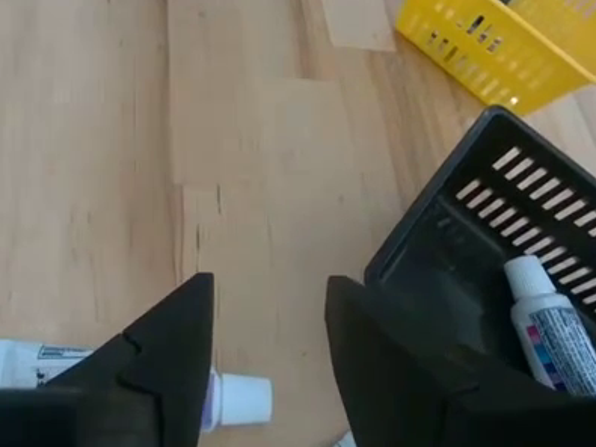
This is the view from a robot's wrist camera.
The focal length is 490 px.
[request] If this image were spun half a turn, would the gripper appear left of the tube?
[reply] No
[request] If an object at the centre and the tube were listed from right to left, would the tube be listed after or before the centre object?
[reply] Before
